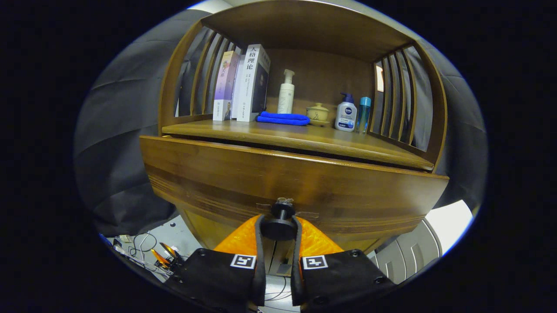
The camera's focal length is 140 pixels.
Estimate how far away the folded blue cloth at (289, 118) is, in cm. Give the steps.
Physical size ~ 13.6 cm
Opposite edges: (257, 116), (310, 120)
Size in the image = sqrt((310 - 257)**2 + (120 - 116)**2) = 53 px
Depth = focal length * physical size / size in the image = 140 * 13.6 / 53 = 35.9 cm
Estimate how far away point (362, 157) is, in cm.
16.8
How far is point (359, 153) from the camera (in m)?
0.167
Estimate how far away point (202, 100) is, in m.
0.307
